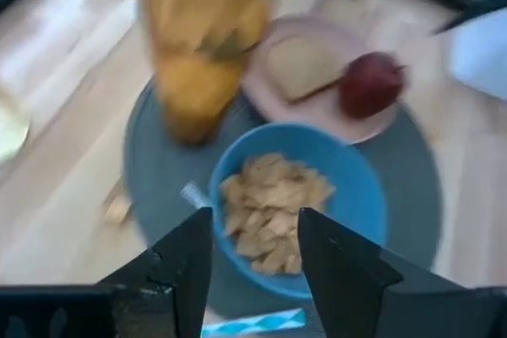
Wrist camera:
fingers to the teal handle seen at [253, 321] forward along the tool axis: 12 cm.
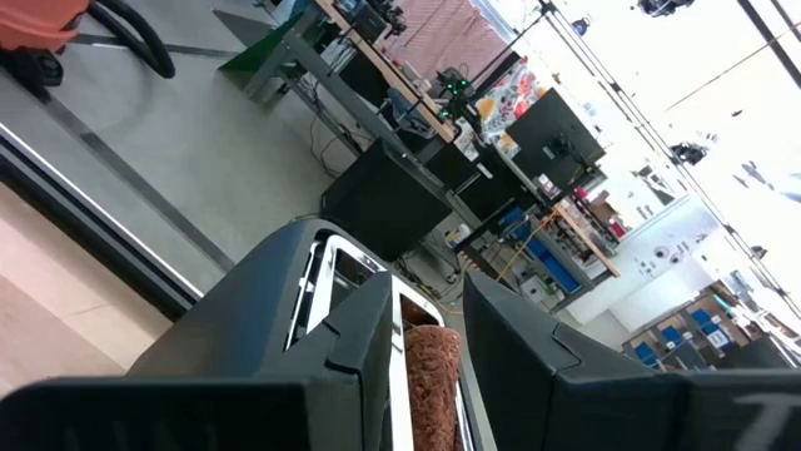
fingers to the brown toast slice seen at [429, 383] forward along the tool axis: 6 cm.
